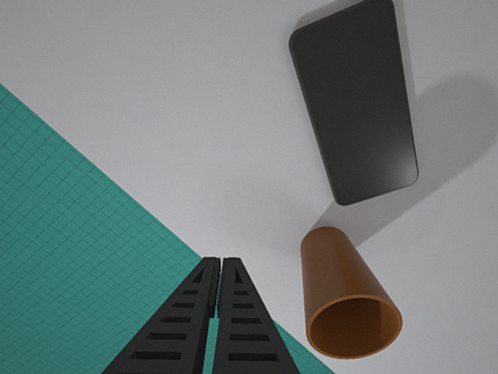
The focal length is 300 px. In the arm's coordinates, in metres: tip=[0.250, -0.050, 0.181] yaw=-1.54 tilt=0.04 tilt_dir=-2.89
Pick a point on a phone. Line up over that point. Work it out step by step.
Phone: at (357, 100)
Where the gripper would land: (237, 131)
Gap right in the image ≈ 0.096 m
Gap up in the image ≈ 0.028 m
Image right, in the arm's axes = (cos(yaw), sin(yaw)) = (cos(-1.54), sin(-1.54)) = (0.031, -1.000)
Image up, in the arm's axes = (-sin(yaw), cos(yaw)) = (1.000, 0.031)
Move = gap right × image right + gap up × image up = 0.096 × (0.031, -1.000) + 0.028 × (1.000, 0.031) = (0.031, -0.095) m
New position = tip + move = (0.250, -0.050) + (0.031, -0.095) = (0.281, -0.145) m
Length of the move = √(0.031² + (-0.095)²) = 0.100 m
Lined up before the move (within 0.02 m)? 0.100 ≥ 0.02, so no
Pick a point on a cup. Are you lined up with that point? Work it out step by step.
Cup: at (339, 281)
Where the gripper would land: (237, 131)
Gap right in the image ≈ 0.079 m
Gap up in the image ≈ -0.090 m
Image right, in the arm's axes = (cos(yaw), sin(yaw)) = (cos(-1.54), sin(-1.54)) = (0.031, -1.000)
Image up, in the arm's axes = (-sin(yaw), cos(yaw)) = (1.000, 0.031)
Move = gap right × image right + gap up × image up = 0.079 × (0.031, -1.000) + (-0.090) × (1.000, 0.031) = (-0.088, -0.082) m
New position = tip + move = (0.250, -0.050) + (-0.088, -0.082) = (0.162, -0.132) m
Length of the move = √((-0.088)² + (-0.082)²) = 0.120 m
Lined up (within 0.02 m)? 0.120 ≥ 0.02, so no
